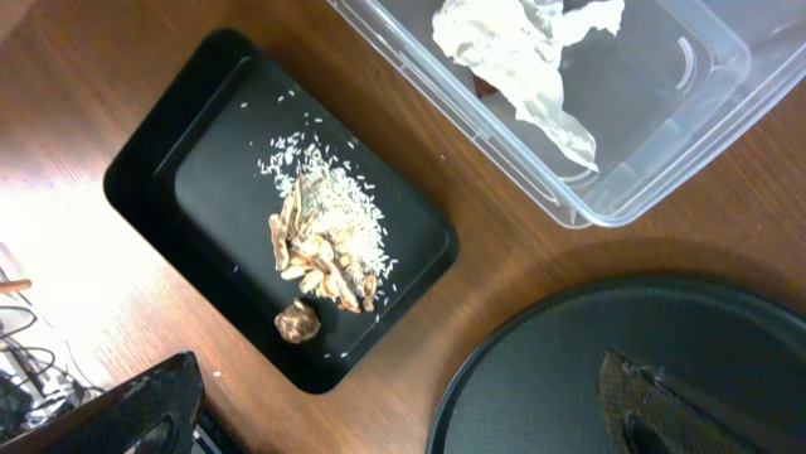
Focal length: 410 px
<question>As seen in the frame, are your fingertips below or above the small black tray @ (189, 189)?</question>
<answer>below</answer>
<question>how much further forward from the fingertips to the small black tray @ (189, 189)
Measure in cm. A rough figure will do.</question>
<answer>roughly 29 cm</answer>
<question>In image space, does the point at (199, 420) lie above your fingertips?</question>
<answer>no</answer>
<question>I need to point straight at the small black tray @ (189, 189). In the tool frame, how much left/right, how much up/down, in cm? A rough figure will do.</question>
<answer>20 cm to the left, then 6 cm down</answer>
